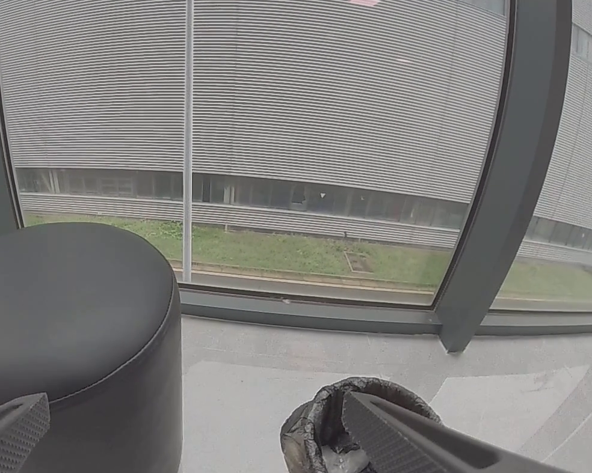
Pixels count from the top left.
### How far away from the viewer does point [292, 182] sit? Tell me briefly.
The depth is 814 mm.

### Is the camera closer to point [446, 396] than to point [340, 449]? (yes/no)
no

### How far off is point [44, 190] from whoever took this picture? Tell me briefly.
I'd estimate 711 mm.

